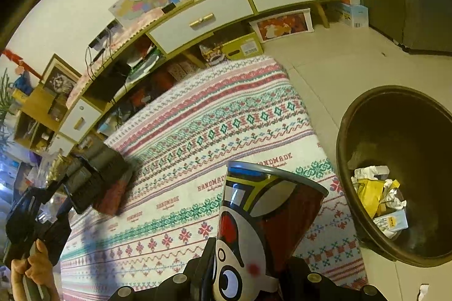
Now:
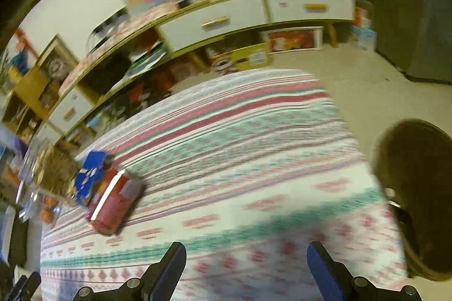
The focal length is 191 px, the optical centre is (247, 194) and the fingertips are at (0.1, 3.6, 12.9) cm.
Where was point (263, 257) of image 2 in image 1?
[208, 230]
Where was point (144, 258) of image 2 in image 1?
[131, 237]
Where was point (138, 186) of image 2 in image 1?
[128, 180]
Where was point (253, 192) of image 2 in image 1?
[204, 175]
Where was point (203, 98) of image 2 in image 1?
[178, 97]
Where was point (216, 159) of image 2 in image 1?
[180, 151]
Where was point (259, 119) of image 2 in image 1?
[216, 110]
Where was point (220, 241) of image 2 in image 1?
[180, 218]
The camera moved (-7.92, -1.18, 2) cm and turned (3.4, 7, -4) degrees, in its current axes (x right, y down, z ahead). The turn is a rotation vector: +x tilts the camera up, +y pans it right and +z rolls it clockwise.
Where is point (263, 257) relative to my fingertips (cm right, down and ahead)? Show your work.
Match in image 1: (208, 230)
Lens distortion: small
Without the rotation = (208, 230) rotated by (-3.4, -7, 4) degrees = (179, 240)
Disparity in x = 179 − 263 = -84 px
Pixels from centre = 179 − 247 = -68 px
Depth = (focal length × move right − pixels from centre × move ahead) / disparity = (191 × (-7.92) − (-68) × 2) / (-84) = (-1512.72 − (-136)) / (-84) = -1376.72 / (-84) = 16.4 cm
Right of the camera ≈ 1.4 cm
Down from the camera ≈ 5.6 cm
Offset = (right, down, depth) − fingertips = (1.4, 5.6, 16.4) − (0.1, 3.6, 12.9) = (1.3, 2.0, 3.5) cm
Between the fingers? no
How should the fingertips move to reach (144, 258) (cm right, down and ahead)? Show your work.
Match in image 1: (131, 237)
Lens distortion: too large to triangulate
Depth ≈ 18.8 cm
Right of the camera ≈ -11.8 cm
Down from the camera ≈ 7.4 cm
Offset = (right, down, depth) − fingertips = (-11.8, 7.4, 18.8) − (0.1, 3.6, 12.9) = (-11.9, 3.8, 5.9) cm
Between the fingers? no
